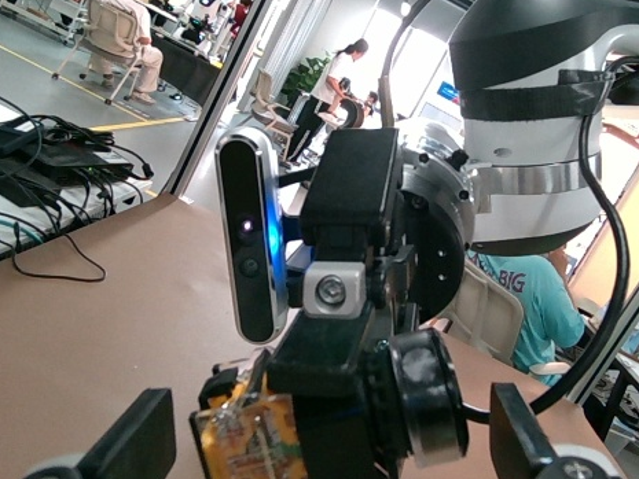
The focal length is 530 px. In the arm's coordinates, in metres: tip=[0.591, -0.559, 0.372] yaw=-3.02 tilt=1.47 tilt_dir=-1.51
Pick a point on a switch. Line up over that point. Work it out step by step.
Switch: at (252, 450)
Going straight down, the gripper lands: below the image
Gap right in the image ≈ -0.014 m
Gap up in the image ≈ 0.012 m
Image right, in the arm's axes = (cos(yaw), sin(yaw)) = (cos(-3.02), sin(-3.02)) = (-0.993, -0.121)
Image up, in the arm's axes = (-sin(yaw), cos(yaw)) = (0.121, -0.993)
Move = gap right × image right + gap up × image up = -0.014 × (-0.993, -0.121) + 0.012 × (0.121, -0.993) = (0.015, -0.010) m
New position = tip + move = (0.591, -0.559) + (0.015, -0.010) = (0.606, -0.569) m
Distance to move = √(0.015² + (-0.010)²) = 0.018 m
Lined up before the move (within 0.02 m)? 0.018 < 0.02, so yes
